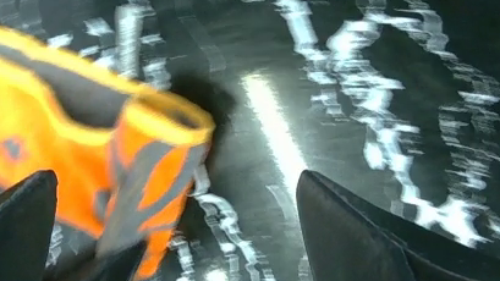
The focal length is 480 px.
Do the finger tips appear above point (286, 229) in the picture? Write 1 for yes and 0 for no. 1.
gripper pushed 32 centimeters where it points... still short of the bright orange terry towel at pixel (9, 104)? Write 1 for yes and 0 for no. 0
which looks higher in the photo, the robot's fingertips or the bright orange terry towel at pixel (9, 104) The bright orange terry towel at pixel (9, 104).
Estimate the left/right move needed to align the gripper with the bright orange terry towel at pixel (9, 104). Left by 14 centimeters.
